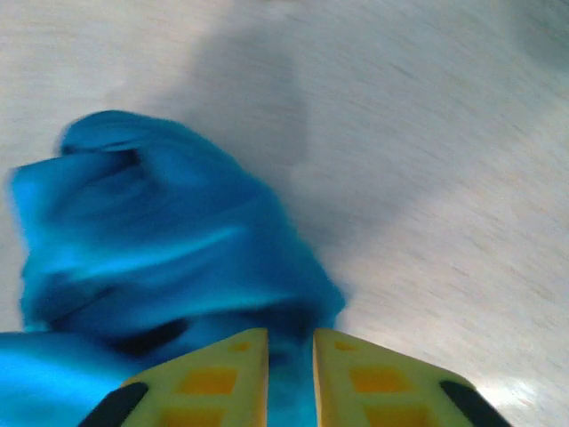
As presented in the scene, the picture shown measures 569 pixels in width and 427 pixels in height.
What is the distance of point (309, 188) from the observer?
0.267 meters

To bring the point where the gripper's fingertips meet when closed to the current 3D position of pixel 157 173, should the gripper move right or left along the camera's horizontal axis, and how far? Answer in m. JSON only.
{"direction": "left", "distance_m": 0.065}

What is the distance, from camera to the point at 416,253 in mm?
245

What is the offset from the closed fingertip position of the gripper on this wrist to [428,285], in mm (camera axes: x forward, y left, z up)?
(149, -98, -13)

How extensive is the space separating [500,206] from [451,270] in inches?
2.11

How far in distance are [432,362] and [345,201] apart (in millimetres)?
128

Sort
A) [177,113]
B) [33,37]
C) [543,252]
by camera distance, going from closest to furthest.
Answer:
[543,252], [177,113], [33,37]

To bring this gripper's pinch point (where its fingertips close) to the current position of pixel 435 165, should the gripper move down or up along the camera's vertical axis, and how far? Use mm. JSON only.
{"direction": "up", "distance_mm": 71}

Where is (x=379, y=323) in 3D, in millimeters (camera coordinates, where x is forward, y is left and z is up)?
(250, -67, -77)

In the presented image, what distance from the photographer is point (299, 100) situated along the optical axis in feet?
0.891

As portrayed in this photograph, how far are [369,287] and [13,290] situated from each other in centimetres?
34.4

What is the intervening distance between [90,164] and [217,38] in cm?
17.9

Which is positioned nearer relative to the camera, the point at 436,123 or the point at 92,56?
the point at 436,123

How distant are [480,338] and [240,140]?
227mm

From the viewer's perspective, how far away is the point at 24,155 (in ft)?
1.132

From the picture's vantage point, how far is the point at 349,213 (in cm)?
25.8

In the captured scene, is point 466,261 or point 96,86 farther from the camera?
point 96,86

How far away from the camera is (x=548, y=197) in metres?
0.224

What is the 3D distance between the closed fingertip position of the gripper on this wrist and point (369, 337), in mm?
177

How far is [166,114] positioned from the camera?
0.303 metres

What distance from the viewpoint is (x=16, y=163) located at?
34.8 cm

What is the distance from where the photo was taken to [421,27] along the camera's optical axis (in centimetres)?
24.9

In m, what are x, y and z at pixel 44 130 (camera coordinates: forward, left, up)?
(0.339, 0.238, 0.086)

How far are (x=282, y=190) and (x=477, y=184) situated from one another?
13.9cm

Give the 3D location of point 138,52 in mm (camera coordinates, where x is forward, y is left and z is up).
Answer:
(313, 134, 150)

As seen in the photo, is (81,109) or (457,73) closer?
(457,73)

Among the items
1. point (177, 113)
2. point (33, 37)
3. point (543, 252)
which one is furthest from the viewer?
point (33, 37)
